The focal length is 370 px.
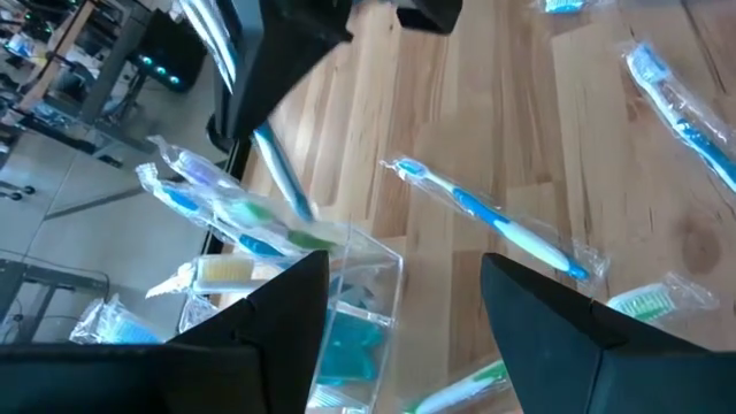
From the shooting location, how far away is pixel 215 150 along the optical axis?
243.5 cm

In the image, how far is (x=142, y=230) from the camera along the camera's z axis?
2.55m

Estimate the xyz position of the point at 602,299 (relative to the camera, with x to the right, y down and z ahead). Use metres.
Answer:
(0.146, 0.056, 0.233)

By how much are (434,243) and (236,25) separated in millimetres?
217

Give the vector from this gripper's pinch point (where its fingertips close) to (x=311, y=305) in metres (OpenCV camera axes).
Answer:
(-0.024, 0.003, -0.023)

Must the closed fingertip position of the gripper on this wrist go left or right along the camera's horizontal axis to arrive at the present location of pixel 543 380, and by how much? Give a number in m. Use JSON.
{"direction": "right", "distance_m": 0.025}

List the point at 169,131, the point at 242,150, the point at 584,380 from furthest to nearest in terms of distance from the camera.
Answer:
the point at 169,131, the point at 242,150, the point at 584,380

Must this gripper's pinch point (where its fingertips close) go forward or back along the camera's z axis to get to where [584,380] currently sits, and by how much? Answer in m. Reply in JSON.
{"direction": "back", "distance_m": 0.047}

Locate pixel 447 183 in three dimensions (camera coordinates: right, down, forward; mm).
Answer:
(69, -24, 331)

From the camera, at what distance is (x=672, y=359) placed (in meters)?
0.05

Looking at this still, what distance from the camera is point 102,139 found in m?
3.34

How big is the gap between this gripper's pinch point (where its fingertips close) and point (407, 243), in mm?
225

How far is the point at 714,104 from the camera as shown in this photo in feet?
0.79

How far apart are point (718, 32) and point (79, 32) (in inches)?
160.70

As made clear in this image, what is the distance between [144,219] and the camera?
2.61 meters

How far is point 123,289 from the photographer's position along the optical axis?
2362 mm

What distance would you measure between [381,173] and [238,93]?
219 millimetres

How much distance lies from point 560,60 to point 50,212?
4520mm

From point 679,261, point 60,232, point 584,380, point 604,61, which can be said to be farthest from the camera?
point 60,232

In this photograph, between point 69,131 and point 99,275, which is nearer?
point 99,275

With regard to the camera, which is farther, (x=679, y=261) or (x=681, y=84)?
(x=681, y=84)

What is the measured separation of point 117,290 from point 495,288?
9.454 ft

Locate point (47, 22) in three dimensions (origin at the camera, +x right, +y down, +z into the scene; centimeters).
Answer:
(-257.7, -150.2, 294.7)

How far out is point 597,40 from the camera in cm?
30.5

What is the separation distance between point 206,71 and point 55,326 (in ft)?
7.13

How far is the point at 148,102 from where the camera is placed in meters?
3.54
